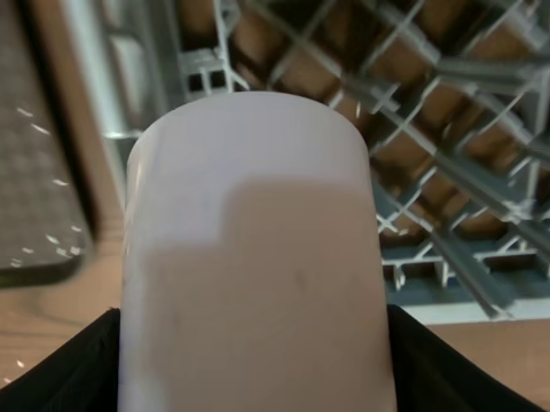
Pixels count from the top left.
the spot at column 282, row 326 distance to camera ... 2.7 inches.
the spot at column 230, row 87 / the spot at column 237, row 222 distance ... 6.4 inches.
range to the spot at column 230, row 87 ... 8.6 inches.
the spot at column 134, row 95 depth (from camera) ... 6.2 inches.
